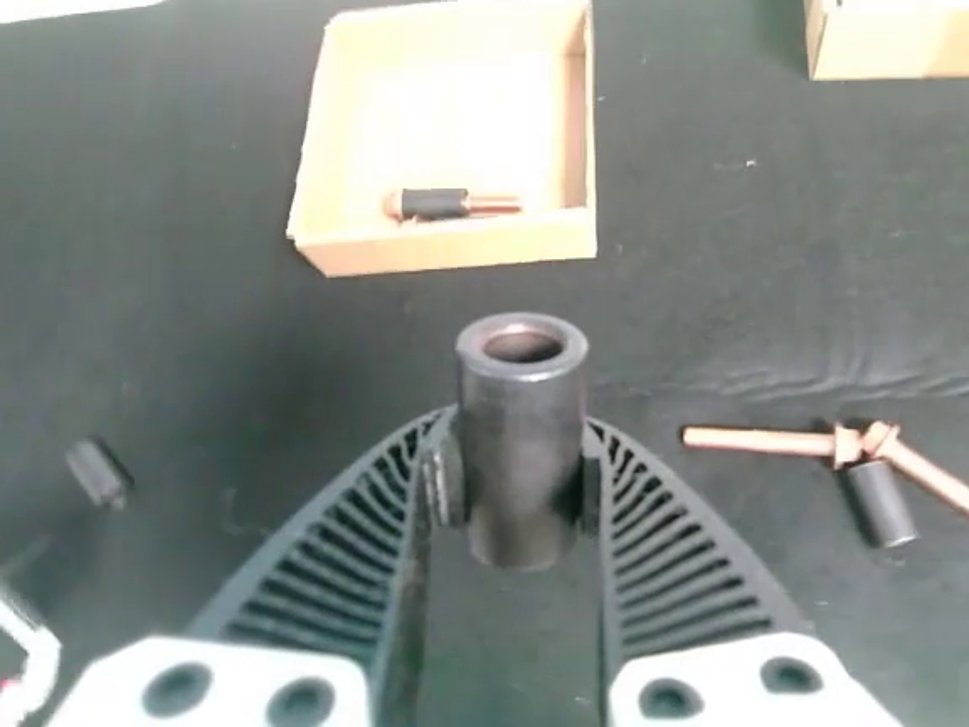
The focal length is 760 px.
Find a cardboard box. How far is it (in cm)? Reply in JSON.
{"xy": [328, 138], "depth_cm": 42.1}
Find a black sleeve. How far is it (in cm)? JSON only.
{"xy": [524, 397], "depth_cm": 11.3}
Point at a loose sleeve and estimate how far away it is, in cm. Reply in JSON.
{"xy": [878, 504], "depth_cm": 32.6}
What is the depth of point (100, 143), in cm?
49.7
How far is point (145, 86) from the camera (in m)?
0.512
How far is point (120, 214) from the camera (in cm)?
47.1
